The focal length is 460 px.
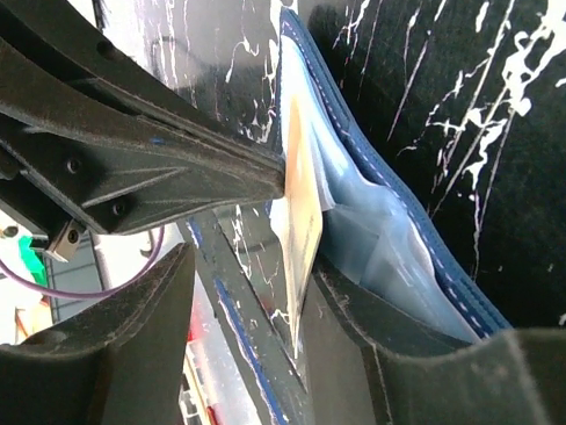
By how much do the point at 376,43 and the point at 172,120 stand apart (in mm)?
77

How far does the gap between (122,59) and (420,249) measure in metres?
0.121

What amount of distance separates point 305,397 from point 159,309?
0.191 metres

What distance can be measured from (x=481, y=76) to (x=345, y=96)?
0.051 m

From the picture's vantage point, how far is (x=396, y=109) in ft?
0.387

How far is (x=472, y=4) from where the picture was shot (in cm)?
8.9

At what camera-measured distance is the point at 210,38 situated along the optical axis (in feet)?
0.770

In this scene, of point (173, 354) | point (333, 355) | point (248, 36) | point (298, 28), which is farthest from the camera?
point (248, 36)

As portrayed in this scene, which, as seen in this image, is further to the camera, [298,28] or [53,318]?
[53,318]

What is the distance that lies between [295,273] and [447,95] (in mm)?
78

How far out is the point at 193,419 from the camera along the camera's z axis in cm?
88.8

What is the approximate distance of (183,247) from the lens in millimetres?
139

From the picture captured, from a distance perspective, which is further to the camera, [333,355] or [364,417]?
[333,355]

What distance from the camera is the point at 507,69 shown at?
86 mm

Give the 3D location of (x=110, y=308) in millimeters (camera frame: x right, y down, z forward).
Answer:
(-35, 19, 89)

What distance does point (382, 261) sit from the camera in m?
0.123

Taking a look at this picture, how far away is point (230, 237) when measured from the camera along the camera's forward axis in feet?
0.997

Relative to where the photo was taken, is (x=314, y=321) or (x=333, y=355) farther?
(x=314, y=321)

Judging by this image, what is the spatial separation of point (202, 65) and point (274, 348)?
0.179m

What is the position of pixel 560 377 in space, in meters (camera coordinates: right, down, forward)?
(0.020, 0.012, 0.034)

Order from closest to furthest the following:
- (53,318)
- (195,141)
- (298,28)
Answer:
(298,28), (195,141), (53,318)

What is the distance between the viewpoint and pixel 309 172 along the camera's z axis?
0.438 ft

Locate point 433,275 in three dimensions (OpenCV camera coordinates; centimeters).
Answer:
(3.5, 1.5, 11.0)
